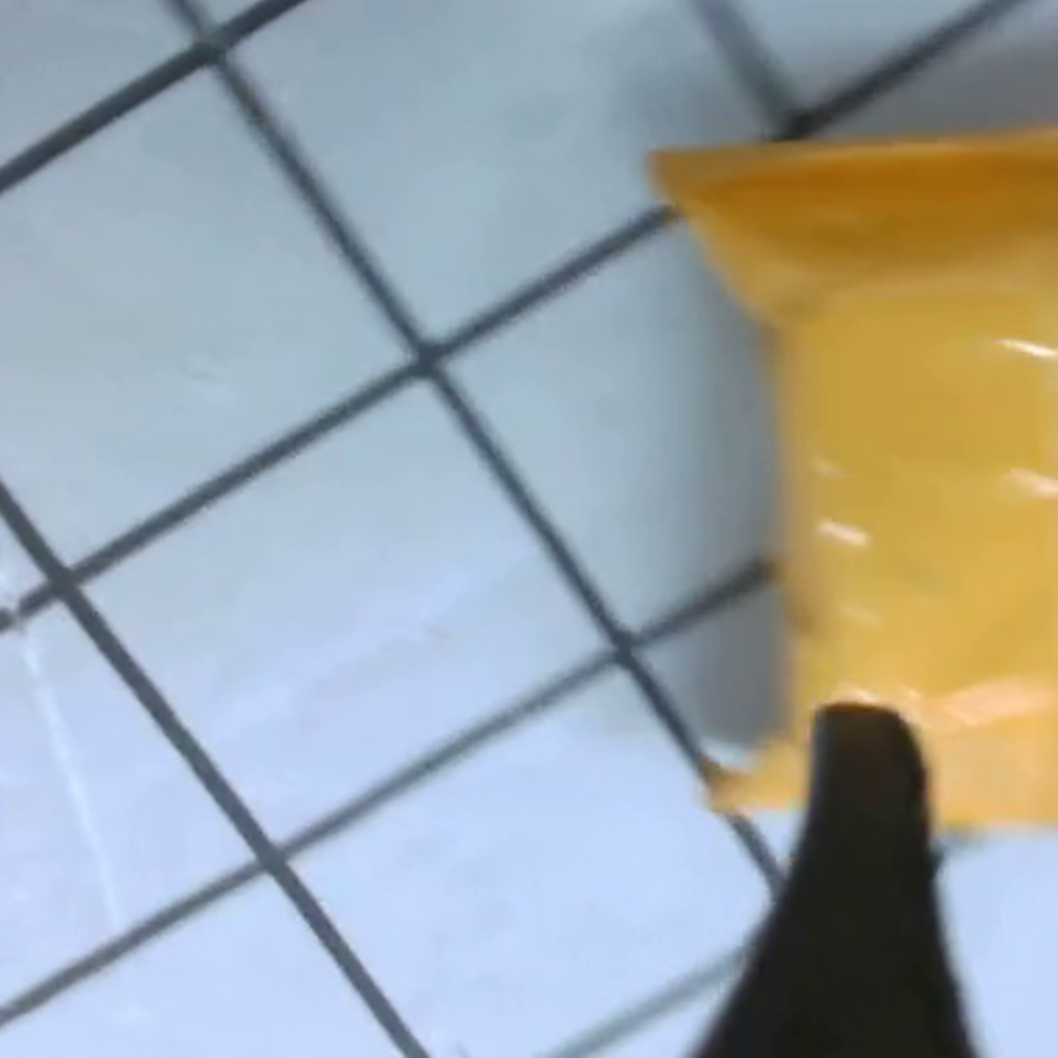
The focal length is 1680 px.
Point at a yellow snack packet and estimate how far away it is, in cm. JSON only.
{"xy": [1039, 475], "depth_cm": 16.9}
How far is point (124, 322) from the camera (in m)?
0.191
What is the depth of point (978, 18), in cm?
18.5
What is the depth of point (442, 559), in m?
0.195
